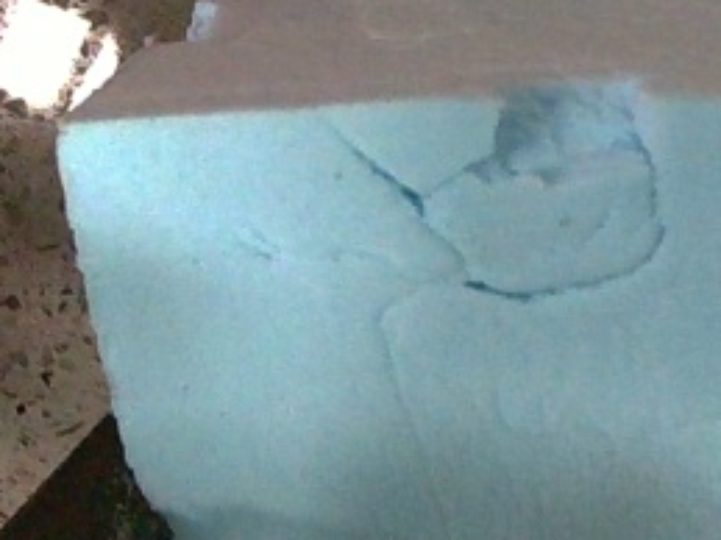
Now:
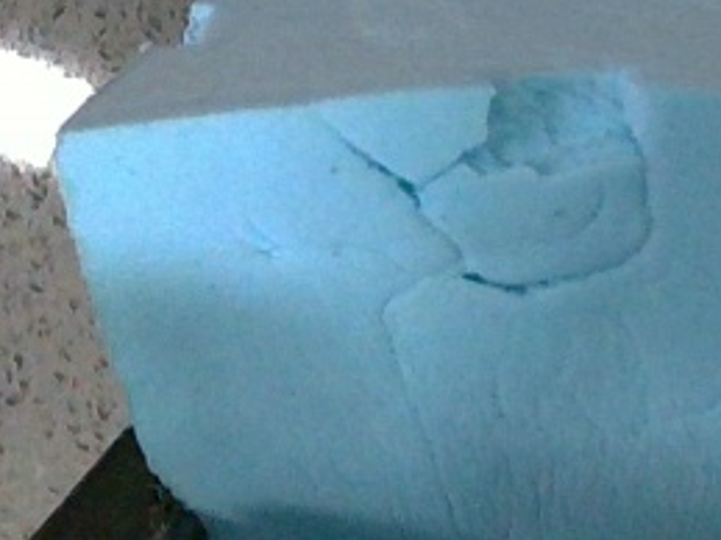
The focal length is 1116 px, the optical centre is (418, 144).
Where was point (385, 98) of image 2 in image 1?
moved
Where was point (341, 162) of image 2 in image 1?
moved
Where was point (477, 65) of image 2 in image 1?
moved
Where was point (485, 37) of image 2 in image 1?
moved
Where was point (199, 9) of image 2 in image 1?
moved
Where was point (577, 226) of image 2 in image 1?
moved
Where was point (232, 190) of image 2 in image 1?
moved
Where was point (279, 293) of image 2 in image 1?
moved
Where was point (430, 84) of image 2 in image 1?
moved
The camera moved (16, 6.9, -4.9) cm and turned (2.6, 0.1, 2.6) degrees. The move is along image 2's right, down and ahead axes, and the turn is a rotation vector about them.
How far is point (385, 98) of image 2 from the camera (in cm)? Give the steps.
Same point in image 1: it moved, so can't triangulate
Estimated depth ≈ 6.5 cm
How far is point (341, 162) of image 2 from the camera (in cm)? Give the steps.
Same point in image 1: it moved, so can't triangulate
Estimated depth ≈ 6.6 cm
